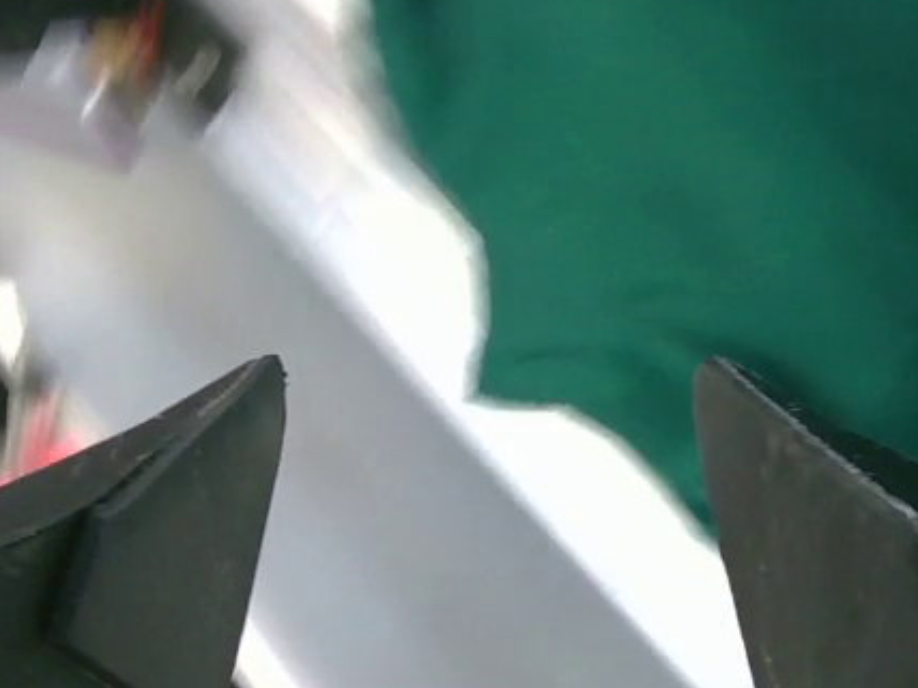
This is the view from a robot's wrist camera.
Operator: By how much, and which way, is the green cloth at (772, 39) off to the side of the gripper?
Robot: Probably 2.7 in right.
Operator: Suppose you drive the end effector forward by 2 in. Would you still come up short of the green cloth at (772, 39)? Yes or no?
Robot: yes
